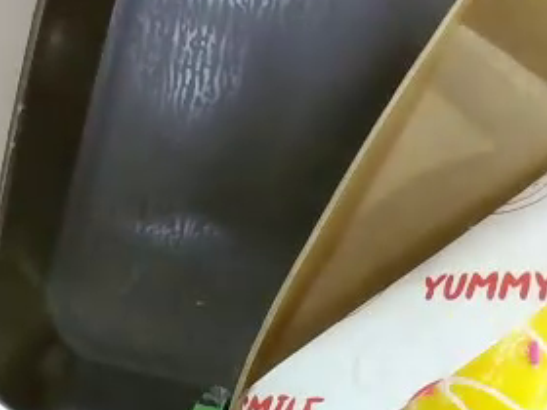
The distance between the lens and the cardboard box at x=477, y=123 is 15 centimetres.
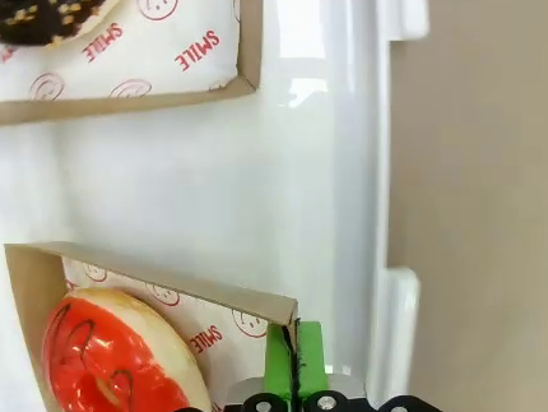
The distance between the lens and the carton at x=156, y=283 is 17 centimetres.
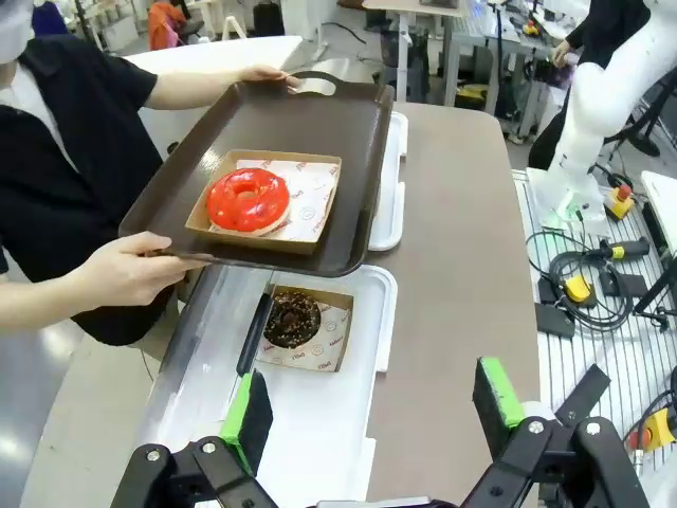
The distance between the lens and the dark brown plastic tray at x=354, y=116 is 55 centimetres.
